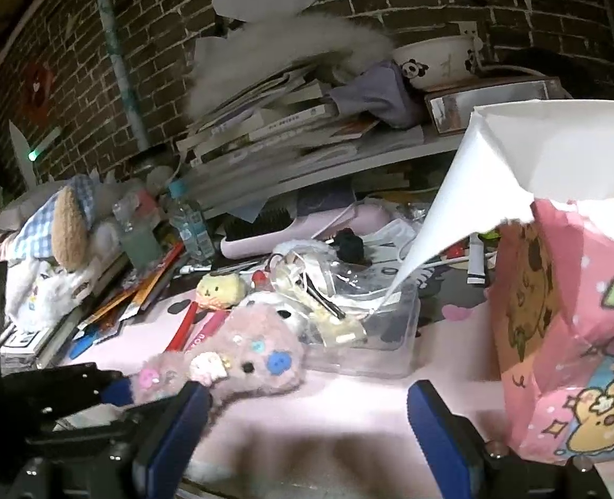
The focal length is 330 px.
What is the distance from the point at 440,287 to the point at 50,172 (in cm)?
142.6

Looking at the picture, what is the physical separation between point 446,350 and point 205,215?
0.34m

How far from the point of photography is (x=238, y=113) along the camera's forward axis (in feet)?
1.38

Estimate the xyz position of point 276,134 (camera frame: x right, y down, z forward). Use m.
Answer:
(-0.041, -0.158, 0.420)

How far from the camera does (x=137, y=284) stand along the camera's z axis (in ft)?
1.26

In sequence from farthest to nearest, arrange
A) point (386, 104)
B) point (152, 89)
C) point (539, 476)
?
point (152, 89), point (386, 104), point (539, 476)

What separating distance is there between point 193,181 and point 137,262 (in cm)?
14.7

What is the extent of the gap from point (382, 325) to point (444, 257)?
0.349 feet

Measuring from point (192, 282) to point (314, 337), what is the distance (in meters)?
0.21

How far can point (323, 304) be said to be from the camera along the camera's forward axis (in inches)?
8.07

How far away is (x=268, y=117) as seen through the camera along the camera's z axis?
41.9 centimetres

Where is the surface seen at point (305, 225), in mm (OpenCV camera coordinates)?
(-2, -26, 355)

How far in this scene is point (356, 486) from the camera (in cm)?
12.5

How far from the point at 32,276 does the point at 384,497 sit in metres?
0.42

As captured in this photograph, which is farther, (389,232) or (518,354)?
(389,232)

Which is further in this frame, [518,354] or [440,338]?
[440,338]

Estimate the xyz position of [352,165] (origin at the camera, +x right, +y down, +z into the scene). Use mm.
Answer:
(49, -93, 344)

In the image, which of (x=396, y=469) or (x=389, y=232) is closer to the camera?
(x=396, y=469)

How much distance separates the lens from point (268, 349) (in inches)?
7.03

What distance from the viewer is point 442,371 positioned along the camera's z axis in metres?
0.17

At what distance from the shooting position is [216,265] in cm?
38.6

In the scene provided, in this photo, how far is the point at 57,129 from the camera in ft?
2.80

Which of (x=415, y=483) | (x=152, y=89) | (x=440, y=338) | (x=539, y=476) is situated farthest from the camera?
(x=152, y=89)
